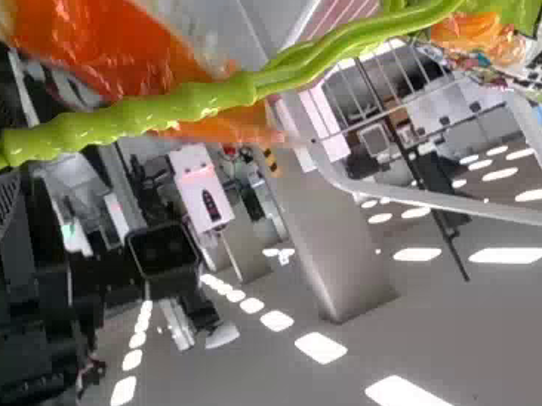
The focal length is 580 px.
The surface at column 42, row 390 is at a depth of 39.6 cm.
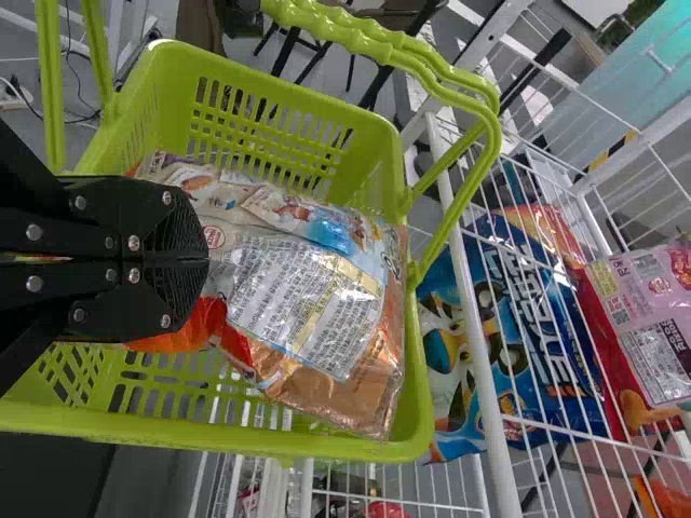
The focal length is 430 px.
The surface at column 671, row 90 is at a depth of 169.7 cm.
